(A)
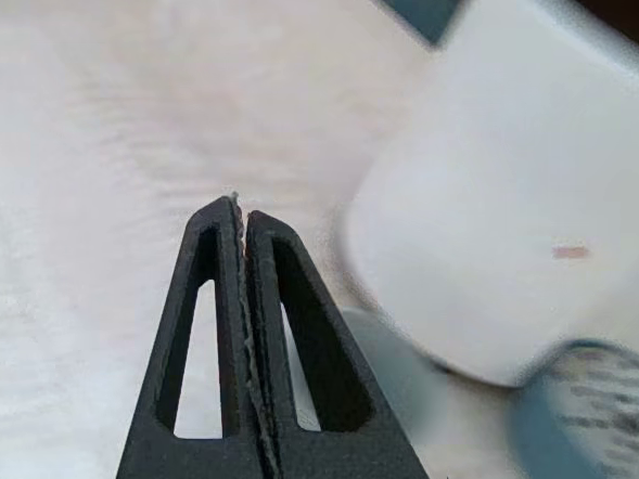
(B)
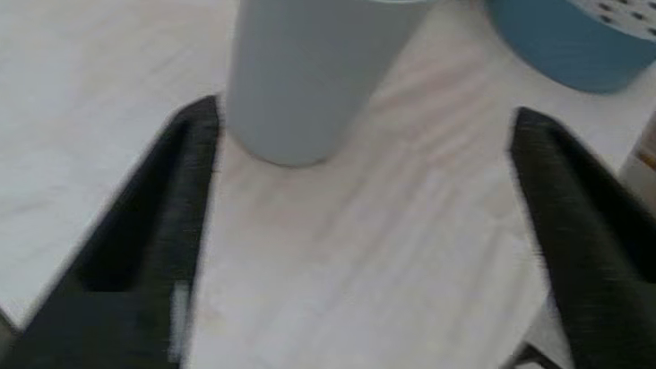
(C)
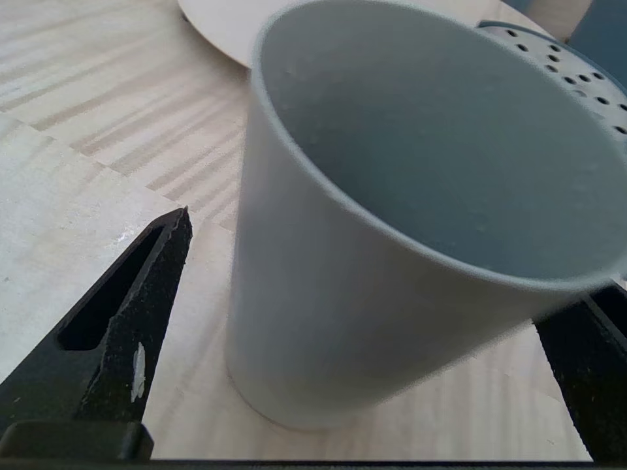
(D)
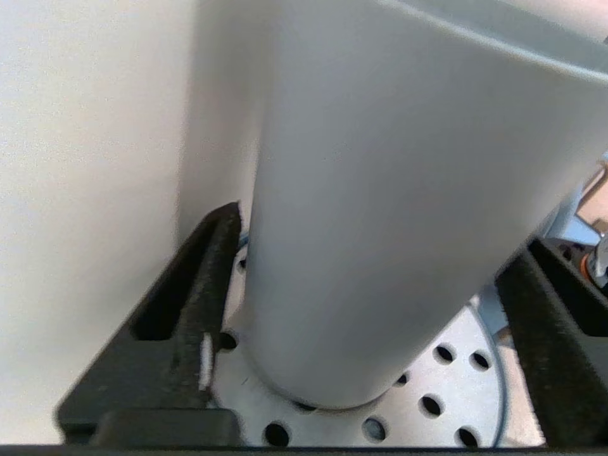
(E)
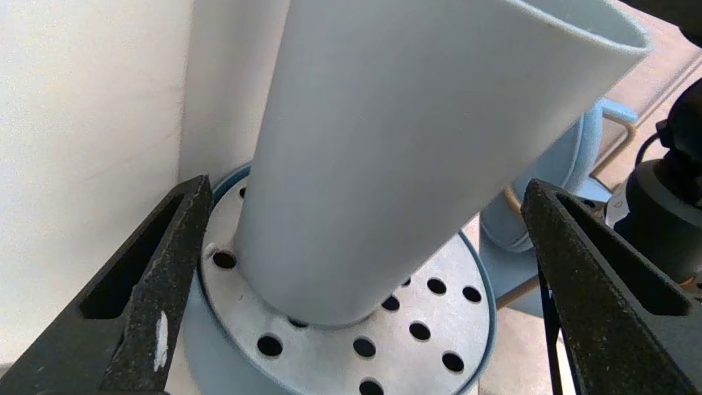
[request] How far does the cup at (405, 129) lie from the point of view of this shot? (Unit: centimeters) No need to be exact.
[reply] 9 cm
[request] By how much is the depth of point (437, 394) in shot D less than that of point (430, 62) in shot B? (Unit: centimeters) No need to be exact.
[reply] 22 cm
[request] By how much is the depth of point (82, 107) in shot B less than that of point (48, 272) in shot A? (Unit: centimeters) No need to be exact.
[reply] 18 cm
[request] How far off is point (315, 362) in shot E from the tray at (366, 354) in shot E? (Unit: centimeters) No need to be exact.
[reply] 2 cm
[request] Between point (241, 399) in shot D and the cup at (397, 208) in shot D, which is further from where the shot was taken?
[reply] Point (241, 399) in shot D
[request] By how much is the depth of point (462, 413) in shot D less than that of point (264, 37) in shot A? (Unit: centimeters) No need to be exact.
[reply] 67 cm
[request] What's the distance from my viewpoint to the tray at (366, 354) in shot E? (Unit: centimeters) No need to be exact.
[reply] 15 cm
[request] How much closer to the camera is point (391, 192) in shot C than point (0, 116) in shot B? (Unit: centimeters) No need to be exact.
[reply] 13 cm
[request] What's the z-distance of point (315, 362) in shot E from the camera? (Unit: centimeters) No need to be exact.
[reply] 14 cm
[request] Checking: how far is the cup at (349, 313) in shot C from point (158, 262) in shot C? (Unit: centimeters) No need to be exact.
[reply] 5 cm
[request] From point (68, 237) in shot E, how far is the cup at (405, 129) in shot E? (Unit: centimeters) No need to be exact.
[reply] 10 cm
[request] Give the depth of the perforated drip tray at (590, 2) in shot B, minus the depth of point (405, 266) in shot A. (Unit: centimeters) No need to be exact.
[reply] -16 cm
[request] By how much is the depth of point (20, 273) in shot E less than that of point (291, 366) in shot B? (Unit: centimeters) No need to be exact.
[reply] 12 cm
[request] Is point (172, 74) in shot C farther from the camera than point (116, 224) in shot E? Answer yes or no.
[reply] Yes
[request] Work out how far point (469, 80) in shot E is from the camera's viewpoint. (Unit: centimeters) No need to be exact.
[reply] 8 cm
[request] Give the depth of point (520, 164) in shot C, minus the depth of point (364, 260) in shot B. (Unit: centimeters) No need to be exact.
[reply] -17 cm
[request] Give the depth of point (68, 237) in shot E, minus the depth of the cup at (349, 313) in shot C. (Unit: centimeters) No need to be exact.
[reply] 4 cm
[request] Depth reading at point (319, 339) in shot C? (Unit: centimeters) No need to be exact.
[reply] 9 cm
